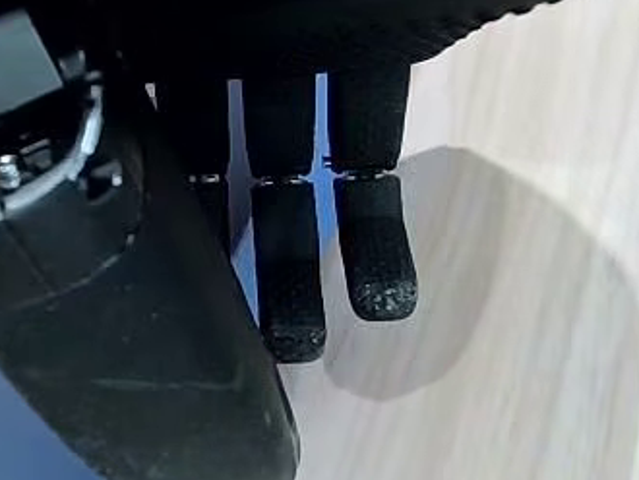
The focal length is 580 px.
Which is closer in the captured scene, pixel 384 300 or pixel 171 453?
pixel 171 453

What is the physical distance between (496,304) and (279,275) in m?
0.063

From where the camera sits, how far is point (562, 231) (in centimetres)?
16.8

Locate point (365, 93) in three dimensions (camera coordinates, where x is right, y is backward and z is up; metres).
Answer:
(0.009, -0.127, 0.031)

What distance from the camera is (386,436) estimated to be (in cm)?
16.3

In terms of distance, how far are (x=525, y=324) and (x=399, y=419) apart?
0.131ft

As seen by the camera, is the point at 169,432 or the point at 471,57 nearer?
the point at 169,432

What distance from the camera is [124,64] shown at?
62 mm

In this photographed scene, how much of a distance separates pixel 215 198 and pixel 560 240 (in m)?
0.092

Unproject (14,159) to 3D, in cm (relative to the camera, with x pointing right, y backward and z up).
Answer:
(-3.0, -5.3, 0.8)

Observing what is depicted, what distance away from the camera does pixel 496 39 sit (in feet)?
0.694

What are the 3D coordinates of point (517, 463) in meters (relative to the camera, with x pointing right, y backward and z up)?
(0.043, -0.145, -0.050)

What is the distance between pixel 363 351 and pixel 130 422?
112mm

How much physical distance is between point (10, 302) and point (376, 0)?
1.92 inches

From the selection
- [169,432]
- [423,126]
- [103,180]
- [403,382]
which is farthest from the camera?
[423,126]

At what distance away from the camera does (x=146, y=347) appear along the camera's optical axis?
0.216 feet

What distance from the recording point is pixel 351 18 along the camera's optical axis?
0.213 feet

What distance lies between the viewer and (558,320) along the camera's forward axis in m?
0.157

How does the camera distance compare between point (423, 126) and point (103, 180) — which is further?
point (423, 126)

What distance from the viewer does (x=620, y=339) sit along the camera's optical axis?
14.9 centimetres

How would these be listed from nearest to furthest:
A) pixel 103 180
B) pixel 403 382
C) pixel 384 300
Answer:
pixel 103 180, pixel 384 300, pixel 403 382

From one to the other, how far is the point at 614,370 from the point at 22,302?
13.2cm

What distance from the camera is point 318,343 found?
13.2 centimetres
